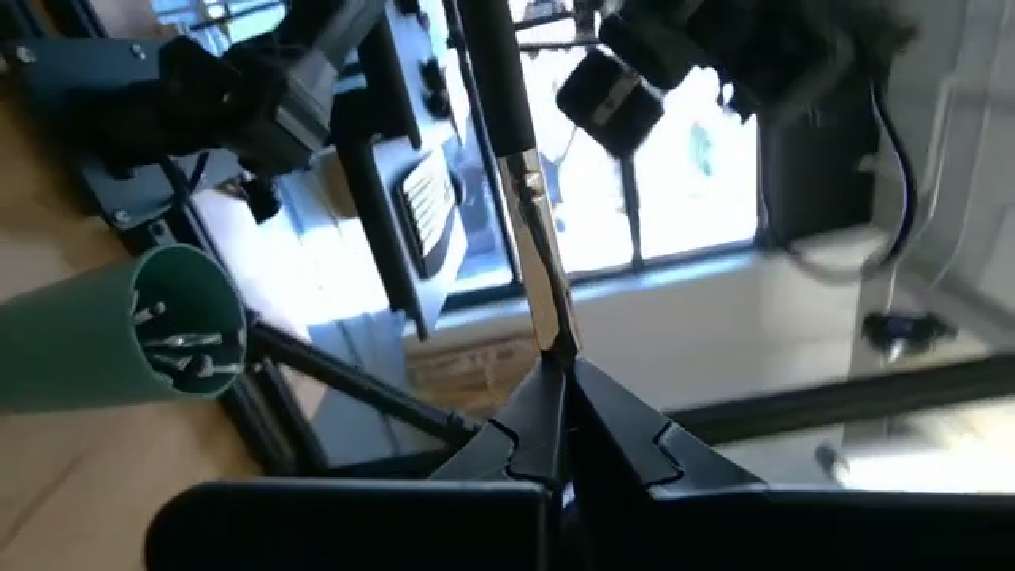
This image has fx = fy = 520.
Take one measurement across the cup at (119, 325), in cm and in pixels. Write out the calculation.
Real size ≈ 6.8 cm
Endpoints: (113, 265), (127, 403)
Apparent size = √((127 - 113)² + (403 - 265)²) = 139 px
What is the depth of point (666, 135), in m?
3.078
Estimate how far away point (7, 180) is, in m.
0.311
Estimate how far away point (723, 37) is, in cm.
27.1
